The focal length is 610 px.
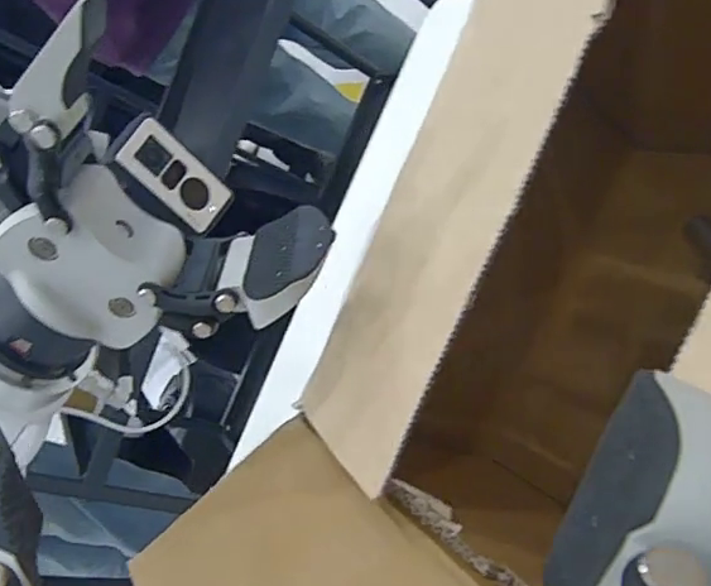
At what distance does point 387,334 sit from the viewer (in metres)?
0.28

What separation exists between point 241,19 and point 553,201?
1.825 ft

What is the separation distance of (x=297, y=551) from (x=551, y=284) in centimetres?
23.5

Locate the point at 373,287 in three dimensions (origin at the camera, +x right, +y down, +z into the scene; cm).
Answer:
(0.7, 0.3, 30.8)

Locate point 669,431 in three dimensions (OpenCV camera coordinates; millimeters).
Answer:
(45, 21, 87)

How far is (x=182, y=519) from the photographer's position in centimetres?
30.2

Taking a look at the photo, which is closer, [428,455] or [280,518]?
[280,518]

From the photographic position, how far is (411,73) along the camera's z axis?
2.224 feet

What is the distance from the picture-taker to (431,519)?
0.770 feet

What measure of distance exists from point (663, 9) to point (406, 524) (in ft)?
0.75

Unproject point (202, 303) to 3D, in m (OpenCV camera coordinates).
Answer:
(-0.065, 0.009, 0.251)

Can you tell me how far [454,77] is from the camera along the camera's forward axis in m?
0.31

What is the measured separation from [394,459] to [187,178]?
0.19m

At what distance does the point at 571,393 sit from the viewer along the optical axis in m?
0.38

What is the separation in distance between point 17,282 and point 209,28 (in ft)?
2.47

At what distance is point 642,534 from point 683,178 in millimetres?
340

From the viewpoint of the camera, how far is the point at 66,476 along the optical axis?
754mm

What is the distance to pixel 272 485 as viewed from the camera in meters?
0.29

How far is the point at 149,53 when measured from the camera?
3.090 ft
